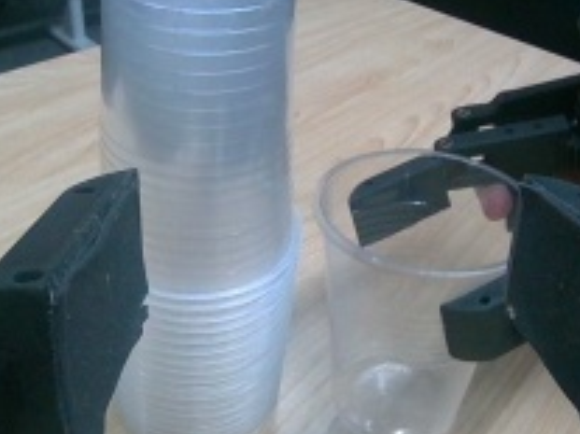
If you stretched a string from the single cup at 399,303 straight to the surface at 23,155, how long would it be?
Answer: 29.5 cm
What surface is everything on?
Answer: Everything is on a light wood-grain table.
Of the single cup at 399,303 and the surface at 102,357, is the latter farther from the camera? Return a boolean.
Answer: false
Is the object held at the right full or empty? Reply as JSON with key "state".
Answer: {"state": "empty"}
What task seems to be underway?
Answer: handling and stacking plastic cups
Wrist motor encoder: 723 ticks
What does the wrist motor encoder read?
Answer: The wrist motor encoder reads 723 ticks.
